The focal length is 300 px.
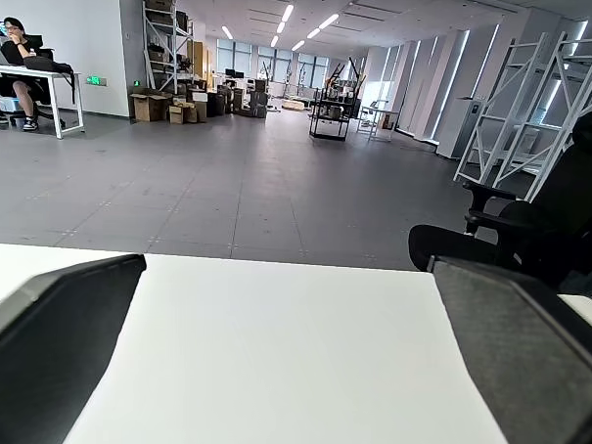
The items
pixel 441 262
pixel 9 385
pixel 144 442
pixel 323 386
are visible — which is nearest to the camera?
pixel 9 385

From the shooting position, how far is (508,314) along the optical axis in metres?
0.065

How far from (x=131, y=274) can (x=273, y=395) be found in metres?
0.241

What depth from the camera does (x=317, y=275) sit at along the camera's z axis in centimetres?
47.7

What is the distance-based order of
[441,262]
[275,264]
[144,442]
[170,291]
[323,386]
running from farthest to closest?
[275,264] → [170,291] → [323,386] → [144,442] → [441,262]

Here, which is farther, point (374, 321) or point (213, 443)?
point (374, 321)

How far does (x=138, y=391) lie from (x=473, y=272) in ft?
0.972

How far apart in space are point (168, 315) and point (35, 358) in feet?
1.059

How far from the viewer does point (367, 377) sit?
31.0 centimetres

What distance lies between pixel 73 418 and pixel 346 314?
36.7cm

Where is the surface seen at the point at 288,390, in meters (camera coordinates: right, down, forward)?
(-0.008, 0.166, 0.281)

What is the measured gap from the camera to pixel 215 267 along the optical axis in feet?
1.475

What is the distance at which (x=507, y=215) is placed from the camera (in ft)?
4.292

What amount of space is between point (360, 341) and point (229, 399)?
0.170 meters

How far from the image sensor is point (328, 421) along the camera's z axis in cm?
26.0

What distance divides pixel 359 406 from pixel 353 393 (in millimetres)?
14

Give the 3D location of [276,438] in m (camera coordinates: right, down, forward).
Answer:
(-0.016, 0.183, 0.238)

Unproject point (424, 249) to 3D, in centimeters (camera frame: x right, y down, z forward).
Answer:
(53.4, 11.8, 124.5)

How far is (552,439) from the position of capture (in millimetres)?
51

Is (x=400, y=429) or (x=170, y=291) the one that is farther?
(x=170, y=291)

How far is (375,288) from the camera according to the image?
0.467m

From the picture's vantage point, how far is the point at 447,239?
1.346 m

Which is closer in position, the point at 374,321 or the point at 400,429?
the point at 400,429
